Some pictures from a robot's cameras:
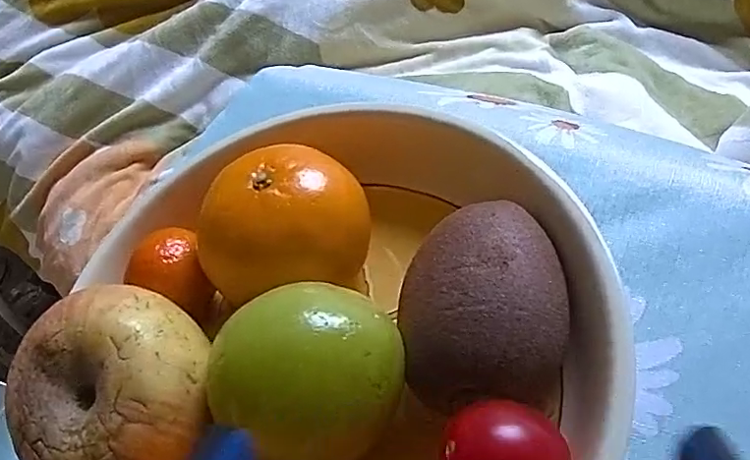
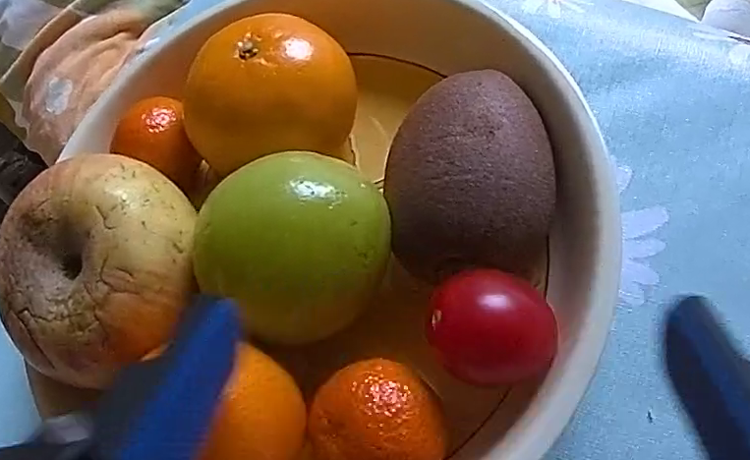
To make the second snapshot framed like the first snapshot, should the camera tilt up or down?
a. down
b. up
b
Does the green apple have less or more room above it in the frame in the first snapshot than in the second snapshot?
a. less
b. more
b
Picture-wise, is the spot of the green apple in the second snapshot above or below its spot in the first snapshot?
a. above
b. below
a
